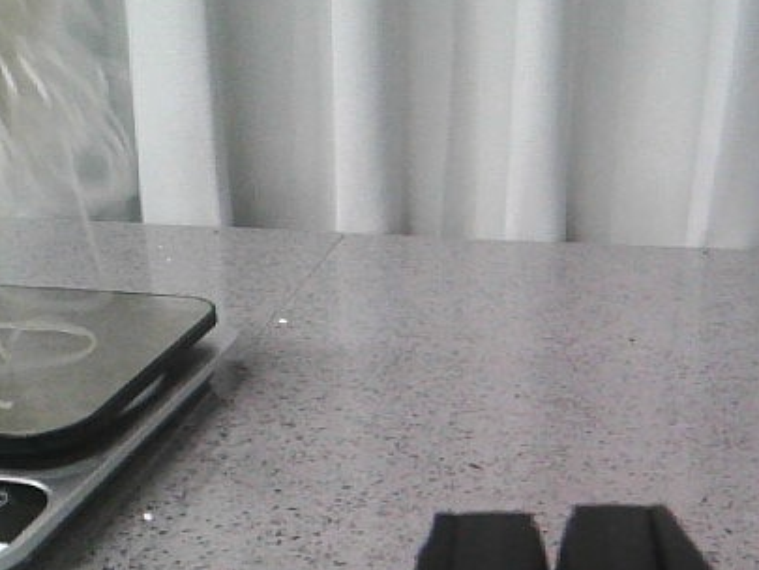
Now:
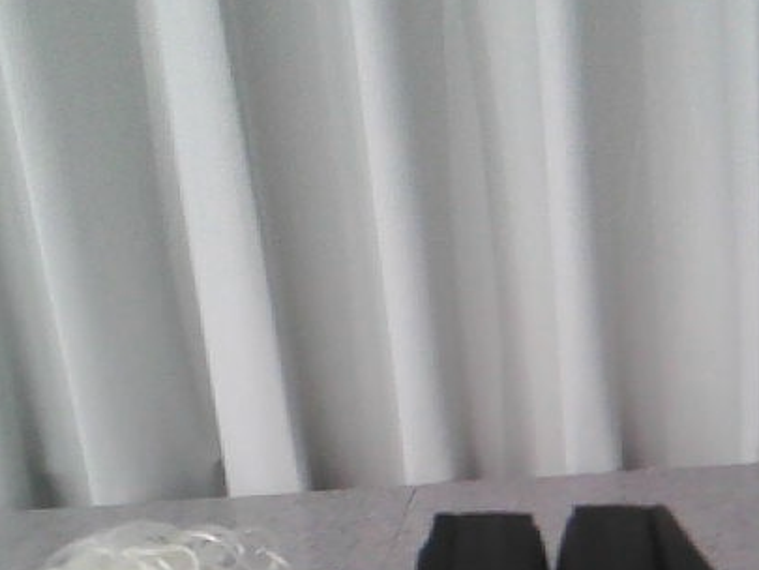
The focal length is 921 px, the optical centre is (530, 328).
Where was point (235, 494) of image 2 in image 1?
[148, 221]
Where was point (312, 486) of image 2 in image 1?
[232, 222]
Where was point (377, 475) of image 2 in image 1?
[305, 224]
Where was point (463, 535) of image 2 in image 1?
on the gripper
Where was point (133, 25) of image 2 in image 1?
out of view
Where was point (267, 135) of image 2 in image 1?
out of view
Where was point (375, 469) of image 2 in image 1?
[303, 218]
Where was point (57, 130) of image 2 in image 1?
out of view
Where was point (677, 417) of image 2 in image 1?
[625, 198]
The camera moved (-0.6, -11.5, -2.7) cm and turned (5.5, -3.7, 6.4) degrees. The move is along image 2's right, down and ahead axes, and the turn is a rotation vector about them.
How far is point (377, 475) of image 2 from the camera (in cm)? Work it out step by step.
In image 1: (305, 224)
Lens distortion: small
Without the rotation = (305, 224) rotated by (-5.5, 3.7, -6.4) degrees = (363, 335)
Shift in y = 335 - 475 = -140 px
Pixels from centre = 335 - 328 = 7 px
Depth = (focal length * move down - pixels from centre * move ahead) / shift = (921 * (-11.5) - 7 * (-2.7)) / (-140) = (-10591.5 - (-18.9)) / (-140) = -10572.6 / (-140) = 75.5 cm
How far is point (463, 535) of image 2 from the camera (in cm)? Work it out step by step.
In image 1: it moves with the camera, so can't triangulate
Depth ~ 10.1 cm
